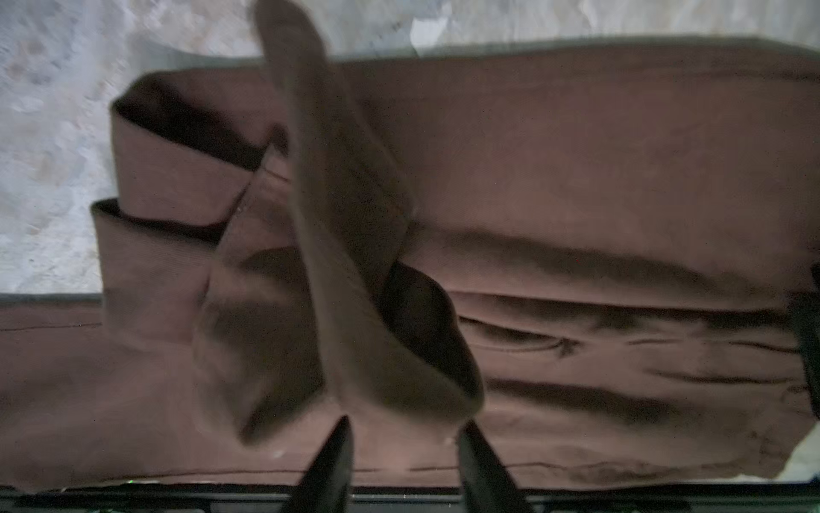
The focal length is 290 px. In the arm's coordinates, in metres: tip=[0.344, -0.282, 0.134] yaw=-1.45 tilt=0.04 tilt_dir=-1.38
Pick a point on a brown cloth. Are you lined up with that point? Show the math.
Brown cloth: at (607, 177)
Where the gripper would land: (394, 258)
Error right in the image: about 0.136 m
Error up in the image: about 0.052 m
Image right, in the arm's axes = (cos(yaw), sin(yaw)) = (cos(-1.45), sin(-1.45)) = (0.121, -0.993)
Image up, in the arm's axes = (-sin(yaw), cos(yaw)) = (0.993, 0.121)
Move = error right * image right + error up * image up = 0.136 * (0.121, -0.993) + 0.052 * (0.993, 0.121) = (0.068, -0.129) m
New position = tip + move = (0.344, -0.282) + (0.068, -0.129) = (0.412, -0.411) m
Distance to move = sqrt(0.068^2 + (-0.129)^2) = 0.146 m
Lined up (within 0.02 m)? 0.146 >= 0.02, so no
